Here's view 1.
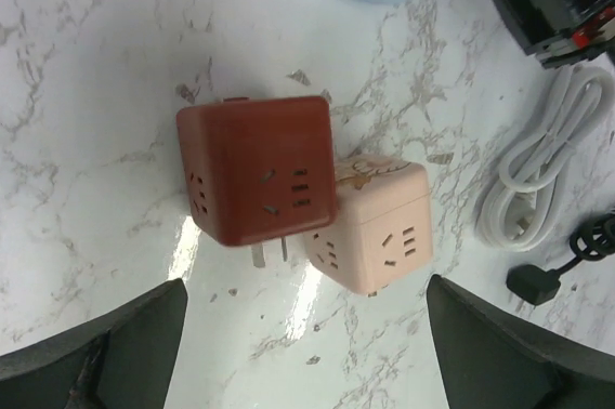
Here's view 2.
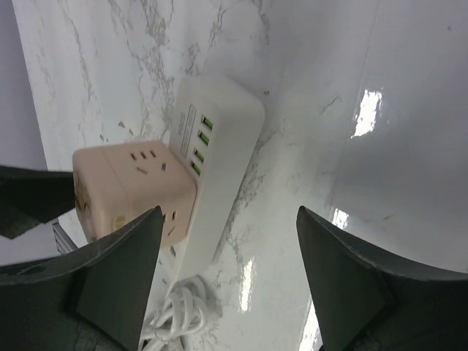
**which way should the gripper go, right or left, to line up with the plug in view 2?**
Left

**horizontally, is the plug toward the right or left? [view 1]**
Right

